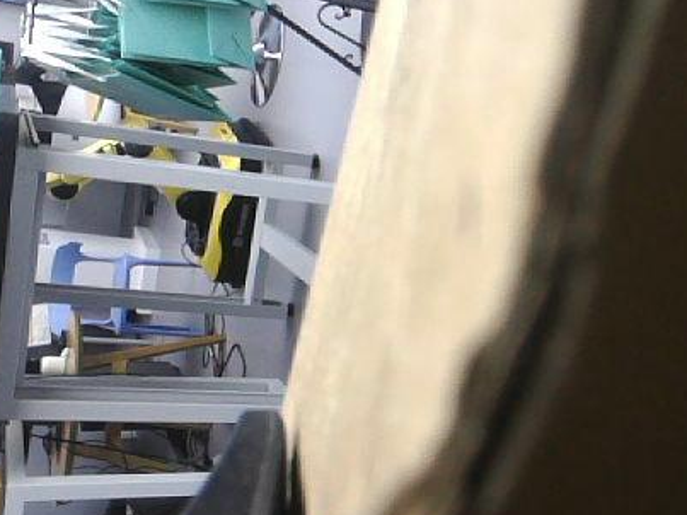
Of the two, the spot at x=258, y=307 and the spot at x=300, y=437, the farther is the spot at x=258, y=307.
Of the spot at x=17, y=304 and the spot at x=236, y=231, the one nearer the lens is the spot at x=17, y=304.
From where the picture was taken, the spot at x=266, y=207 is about 12.9ft away.
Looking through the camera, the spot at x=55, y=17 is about 7.9ft away.
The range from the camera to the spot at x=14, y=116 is 6.4ft.
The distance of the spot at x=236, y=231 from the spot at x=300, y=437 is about 13.4ft.
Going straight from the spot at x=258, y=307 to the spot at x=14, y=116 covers 6.6ft.
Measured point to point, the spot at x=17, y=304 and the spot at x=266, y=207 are 6.5ft apart.
